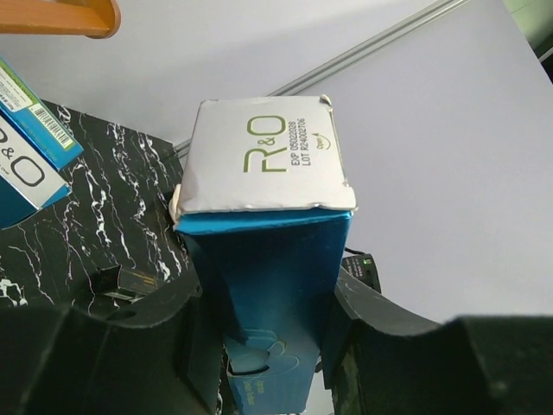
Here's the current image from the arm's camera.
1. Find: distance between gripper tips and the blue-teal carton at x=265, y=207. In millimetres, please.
About 79 millimeters.
